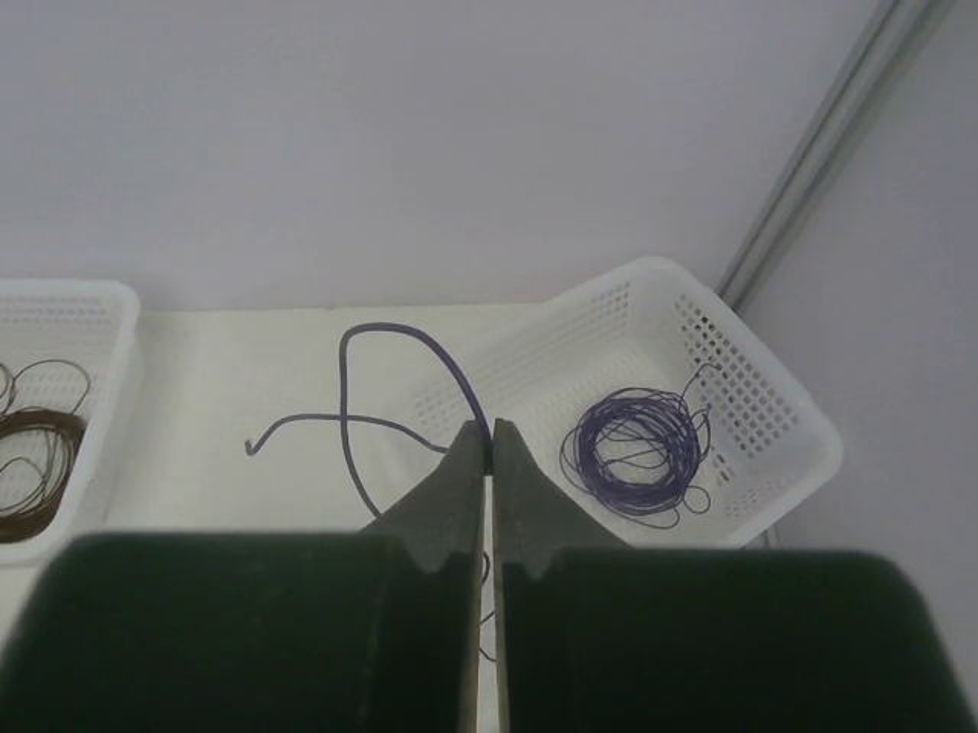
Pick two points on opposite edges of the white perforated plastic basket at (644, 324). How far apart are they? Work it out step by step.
Actual size ~ 27.5 cm
Edge pixels: (551, 301), (766, 529)
Size in the image = sqrt((766 - 551)**2 + (529 - 301)**2) = 313 px
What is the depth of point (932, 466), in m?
0.417
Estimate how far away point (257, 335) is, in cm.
67.4
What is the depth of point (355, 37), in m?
0.419
